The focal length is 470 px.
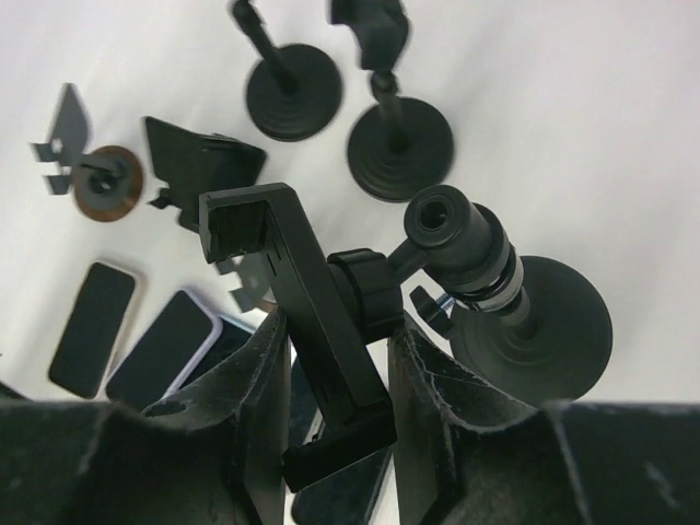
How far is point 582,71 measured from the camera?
478mm

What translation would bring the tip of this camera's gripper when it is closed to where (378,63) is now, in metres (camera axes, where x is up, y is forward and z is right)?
(0.140, 0.142, 0.020)

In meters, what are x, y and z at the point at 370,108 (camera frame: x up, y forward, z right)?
(0.163, 0.503, 0.022)

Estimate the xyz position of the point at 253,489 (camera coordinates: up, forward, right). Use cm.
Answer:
(-4.0, 8.3, -1.7)

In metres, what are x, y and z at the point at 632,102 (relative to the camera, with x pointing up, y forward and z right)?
(0.158, 0.465, 0.279)

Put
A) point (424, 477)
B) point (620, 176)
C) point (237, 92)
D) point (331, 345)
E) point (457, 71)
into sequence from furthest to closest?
1. point (237, 92)
2. point (457, 71)
3. point (620, 176)
4. point (331, 345)
5. point (424, 477)

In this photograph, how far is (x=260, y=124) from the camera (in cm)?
52.5

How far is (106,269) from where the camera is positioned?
535 mm

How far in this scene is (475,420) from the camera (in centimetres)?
6.7

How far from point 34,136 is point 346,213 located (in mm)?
422

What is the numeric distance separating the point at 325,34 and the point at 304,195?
0.190 m

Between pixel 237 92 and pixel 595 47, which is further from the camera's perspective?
pixel 237 92

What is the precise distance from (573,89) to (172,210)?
1.480 ft

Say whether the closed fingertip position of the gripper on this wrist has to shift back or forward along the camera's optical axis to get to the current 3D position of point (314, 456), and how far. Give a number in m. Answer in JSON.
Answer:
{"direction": "back", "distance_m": 0.036}

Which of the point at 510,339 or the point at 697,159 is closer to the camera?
the point at 510,339

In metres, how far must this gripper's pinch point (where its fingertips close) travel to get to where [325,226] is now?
0.361

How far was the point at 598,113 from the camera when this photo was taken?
469 millimetres

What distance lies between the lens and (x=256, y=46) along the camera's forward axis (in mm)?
431

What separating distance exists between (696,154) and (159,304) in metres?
0.568

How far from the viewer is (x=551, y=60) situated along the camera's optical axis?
48.6 cm

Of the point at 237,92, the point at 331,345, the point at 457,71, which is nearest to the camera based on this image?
the point at 331,345

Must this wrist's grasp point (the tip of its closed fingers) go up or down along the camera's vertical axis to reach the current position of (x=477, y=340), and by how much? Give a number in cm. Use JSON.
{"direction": "down", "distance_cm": 4.3}

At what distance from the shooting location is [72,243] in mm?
561

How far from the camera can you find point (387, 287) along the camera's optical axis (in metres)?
0.137

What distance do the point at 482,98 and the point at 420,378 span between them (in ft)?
1.521

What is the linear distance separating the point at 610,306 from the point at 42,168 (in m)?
0.664

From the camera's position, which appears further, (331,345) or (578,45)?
(578,45)
